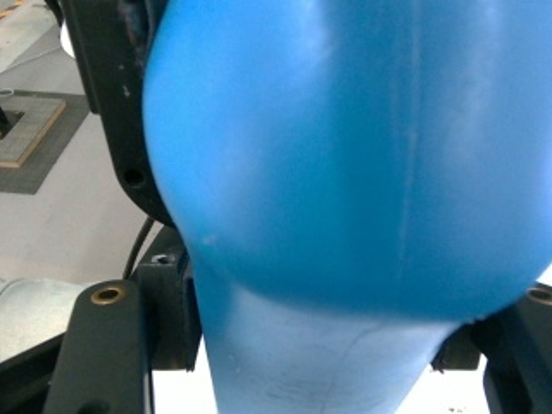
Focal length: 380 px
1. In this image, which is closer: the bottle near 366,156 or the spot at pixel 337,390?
The bottle near 366,156.
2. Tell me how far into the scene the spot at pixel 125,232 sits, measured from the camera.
112.4 cm.
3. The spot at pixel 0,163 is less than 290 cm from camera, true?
Yes.
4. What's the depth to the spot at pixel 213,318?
6.8 cm.
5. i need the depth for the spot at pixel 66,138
138.0 cm.
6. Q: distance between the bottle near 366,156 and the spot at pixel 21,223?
133.5 cm.
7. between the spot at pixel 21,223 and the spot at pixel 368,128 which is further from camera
The spot at pixel 21,223.
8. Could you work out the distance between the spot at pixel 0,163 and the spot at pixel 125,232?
54.0 cm.
